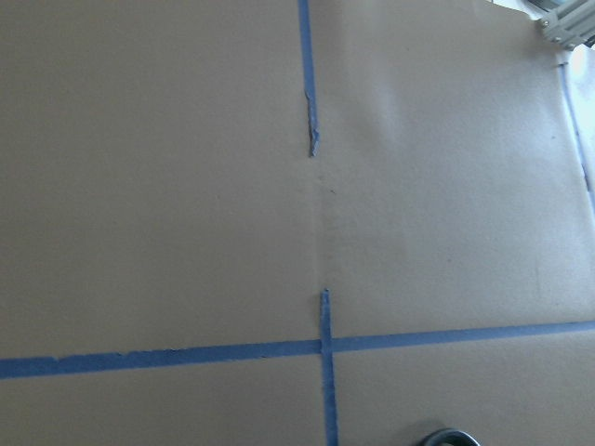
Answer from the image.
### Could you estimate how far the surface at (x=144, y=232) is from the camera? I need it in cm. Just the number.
26.8

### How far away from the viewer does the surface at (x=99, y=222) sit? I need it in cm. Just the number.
25.7

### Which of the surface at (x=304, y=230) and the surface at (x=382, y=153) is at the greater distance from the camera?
surface at (x=382, y=153)

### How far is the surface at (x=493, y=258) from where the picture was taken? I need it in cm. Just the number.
41.4

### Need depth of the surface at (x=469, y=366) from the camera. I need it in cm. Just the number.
36.4

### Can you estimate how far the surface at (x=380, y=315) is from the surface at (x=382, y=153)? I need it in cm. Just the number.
14.2

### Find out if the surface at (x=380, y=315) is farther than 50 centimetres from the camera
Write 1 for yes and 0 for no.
0

